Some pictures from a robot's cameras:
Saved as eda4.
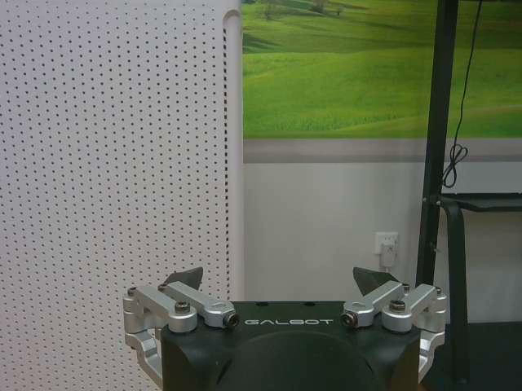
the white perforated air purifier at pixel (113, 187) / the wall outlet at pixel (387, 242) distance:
940 mm.
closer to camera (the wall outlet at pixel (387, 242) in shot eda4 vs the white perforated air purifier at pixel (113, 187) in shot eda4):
The white perforated air purifier.
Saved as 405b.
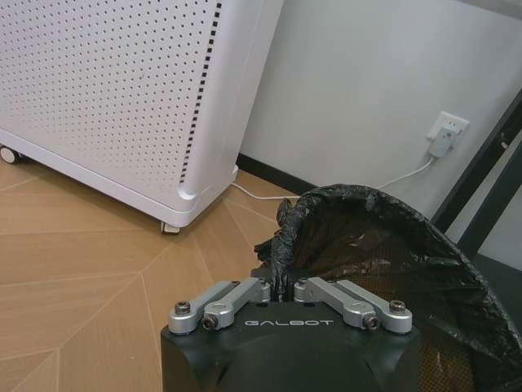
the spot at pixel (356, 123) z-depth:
1008 mm.
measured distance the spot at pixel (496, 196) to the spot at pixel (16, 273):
967 mm.
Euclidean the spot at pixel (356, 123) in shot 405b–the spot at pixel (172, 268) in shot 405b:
701 mm.
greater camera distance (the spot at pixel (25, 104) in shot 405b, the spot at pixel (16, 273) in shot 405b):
The spot at pixel (25, 104) in shot 405b.
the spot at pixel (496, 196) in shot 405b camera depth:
693 mm.
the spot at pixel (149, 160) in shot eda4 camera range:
591 mm.
